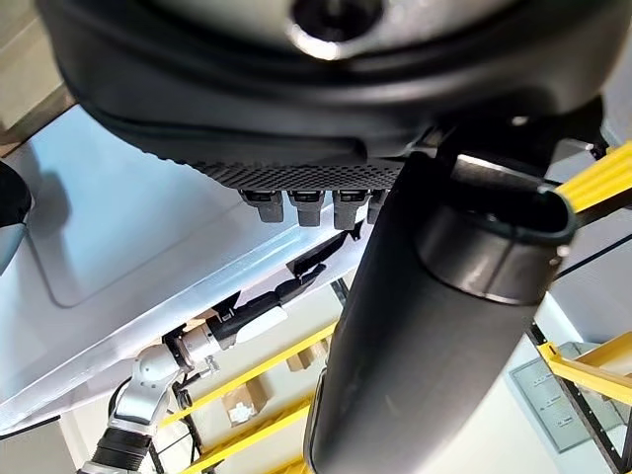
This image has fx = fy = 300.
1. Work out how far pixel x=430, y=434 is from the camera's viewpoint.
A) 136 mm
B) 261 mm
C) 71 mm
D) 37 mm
C) 71 mm
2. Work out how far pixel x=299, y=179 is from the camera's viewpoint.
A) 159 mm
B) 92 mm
B) 92 mm
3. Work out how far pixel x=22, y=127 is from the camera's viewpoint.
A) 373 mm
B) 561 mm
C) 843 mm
A) 373 mm
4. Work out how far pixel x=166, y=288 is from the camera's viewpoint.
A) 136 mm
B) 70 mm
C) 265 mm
C) 265 mm
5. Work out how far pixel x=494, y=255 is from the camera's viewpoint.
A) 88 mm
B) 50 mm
B) 50 mm
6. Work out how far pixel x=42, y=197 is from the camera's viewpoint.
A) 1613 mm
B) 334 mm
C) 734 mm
B) 334 mm
